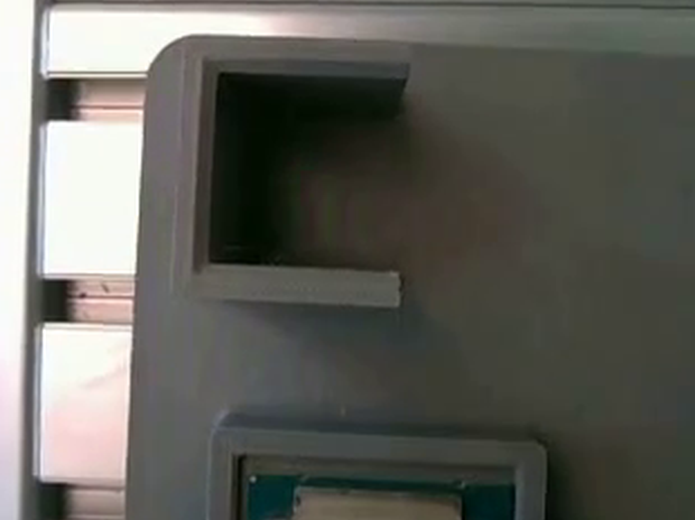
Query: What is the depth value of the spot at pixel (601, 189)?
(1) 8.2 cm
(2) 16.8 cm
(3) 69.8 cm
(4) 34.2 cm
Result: (2) 16.8 cm
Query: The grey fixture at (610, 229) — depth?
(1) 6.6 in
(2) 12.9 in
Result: (1) 6.6 in
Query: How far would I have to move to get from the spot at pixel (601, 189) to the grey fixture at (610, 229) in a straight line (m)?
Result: 0.008 m
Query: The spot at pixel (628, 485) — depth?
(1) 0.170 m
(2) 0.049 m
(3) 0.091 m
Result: (1) 0.170 m
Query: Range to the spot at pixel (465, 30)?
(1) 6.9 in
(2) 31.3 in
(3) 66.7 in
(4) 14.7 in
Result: (1) 6.9 in
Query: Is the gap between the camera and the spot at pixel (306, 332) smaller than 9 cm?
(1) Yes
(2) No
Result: (2) No
